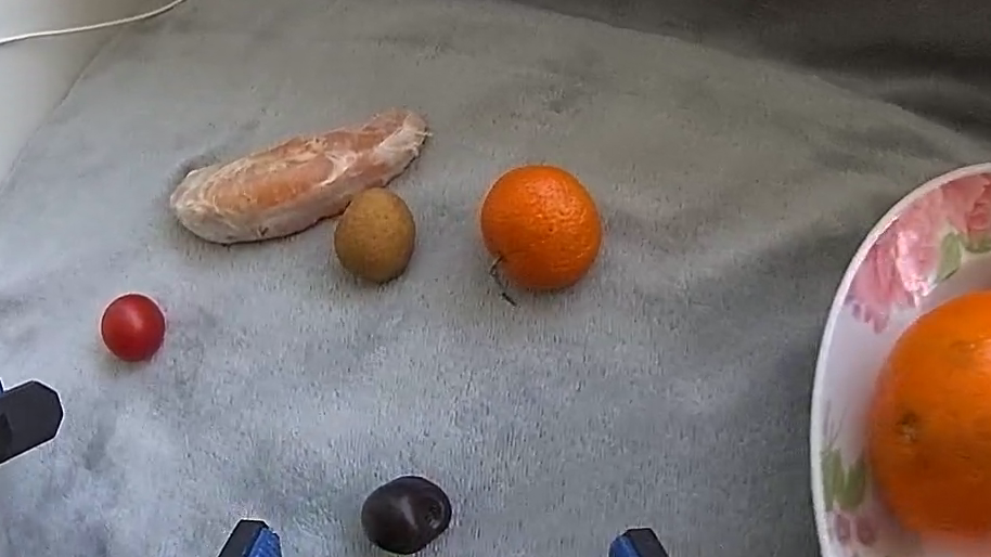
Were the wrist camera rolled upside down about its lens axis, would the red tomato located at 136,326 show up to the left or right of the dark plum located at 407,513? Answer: right
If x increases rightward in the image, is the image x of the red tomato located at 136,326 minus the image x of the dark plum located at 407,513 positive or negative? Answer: negative
